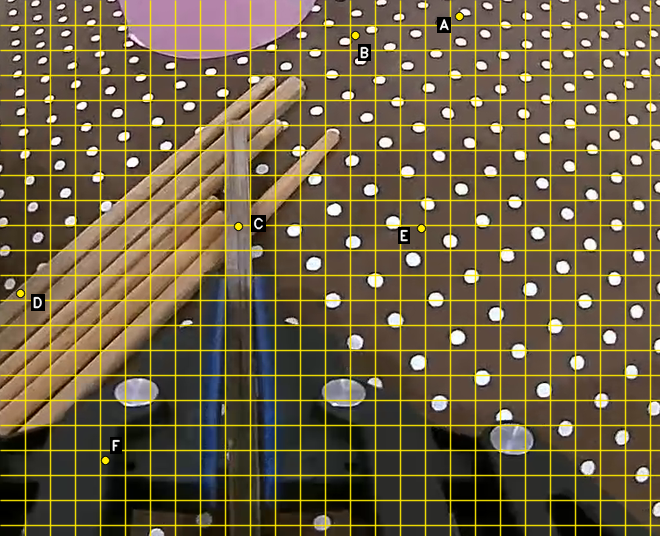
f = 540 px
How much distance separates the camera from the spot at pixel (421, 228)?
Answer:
Around 15cm
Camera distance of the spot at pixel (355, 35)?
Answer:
Around 19cm
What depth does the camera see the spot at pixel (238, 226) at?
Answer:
Around 14cm
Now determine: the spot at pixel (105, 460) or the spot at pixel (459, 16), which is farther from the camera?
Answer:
The spot at pixel (459, 16)
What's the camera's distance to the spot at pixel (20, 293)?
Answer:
Around 14cm
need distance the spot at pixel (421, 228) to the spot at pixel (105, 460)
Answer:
Around 11cm
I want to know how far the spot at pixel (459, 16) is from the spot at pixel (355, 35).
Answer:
Around 4cm
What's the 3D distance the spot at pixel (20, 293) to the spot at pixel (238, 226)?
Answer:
Around 7cm
